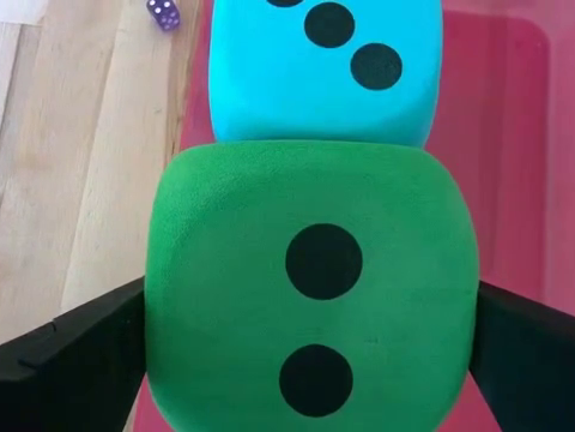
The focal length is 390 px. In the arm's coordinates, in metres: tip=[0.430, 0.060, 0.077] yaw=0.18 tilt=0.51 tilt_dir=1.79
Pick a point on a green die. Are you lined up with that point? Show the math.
Green die: at (310, 282)
Going straight down, the gripper lands at: (306, 286)
Error right in the image ≈ -0.001 m
Error up in the image ≈ 0.001 m
Image right, in the arm's axes = (cos(yaw), sin(yaw)) = (cos(0.18), sin(0.18)) = (0.984, 0.179)
Image up, in the arm's axes = (-sin(yaw), cos(yaw)) = (-0.179, 0.984)
Move = error right × image right + error up × image up = -0.001 × (0.984, 0.179) + 0.001 × (-0.179, 0.984) = (-0.001, 0.001) m
New position = tip + move = (0.430, 0.060) + (-0.001, 0.001) = (0.429, 0.061) m
Length of the move = √((-0.001)² + 0.001²) = 0.001 m
Lined up (within 0.02 m)? 0.001 < 0.02, so yes
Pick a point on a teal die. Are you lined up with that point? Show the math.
Teal die: at (324, 66)
Going straight down, the gripper lands at: (306, 286)
Error right in the image ≈ 0.008 m
Error up in the image ≈ 0.072 m
Image right, in the arm's axes = (cos(yaw), sin(yaw)) = (cos(0.18), sin(0.18)) = (0.984, 0.179)
Image up, in the arm's axes = (-sin(yaw), cos(yaw)) = (-0.179, 0.984)
Move = error right × image right + error up × image up = 0.008 × (0.984, 0.179) + 0.072 × (-0.179, 0.984) = (-0.005, 0.072) m
New position = tip + move = (0.430, 0.060) + (-0.005, 0.072) = (0.425, 0.132) m
Length of the move = √((-0.005)² + 0.072²) = 0.072 m
Lined up (within 0.02 m)? 0.072 ≥ 0.02, so no
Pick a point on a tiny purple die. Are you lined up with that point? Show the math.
Tiny purple die: at (169, 23)
Going straight down, the gripper lands at: (306, 286)
Error right in the image ≈ -0.069 m
Error up in the image ≈ 0.146 m
Image right, in the arm's axes = (cos(yaw), sin(yaw)) = (cos(0.18), sin(0.18)) = (0.984, 0.179)
Image up, in the arm's axes = (-sin(yaw), cos(yaw)) = (-0.179, 0.984)
Move = error right × image right + error up × image up = -0.069 × (0.984, 0.179) + 0.146 × (-0.179, 0.984) = (-0.094, 0.131) m
New position = tip + move = (0.430, 0.060) + (-0.094, 0.131) = (0.336, 0.191) m
Length of the move = √((-0.094)² + 0.131²) = 0.161 m
Lined up (within 0.02 m)? 0.161 ≥ 0.02, so no
